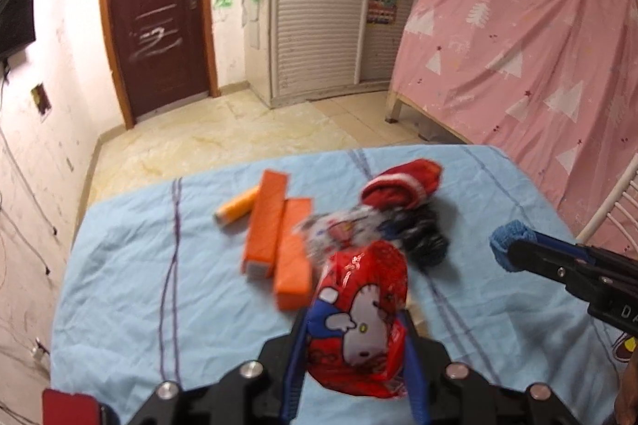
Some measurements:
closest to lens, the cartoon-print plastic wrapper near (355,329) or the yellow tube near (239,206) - the cartoon-print plastic wrapper
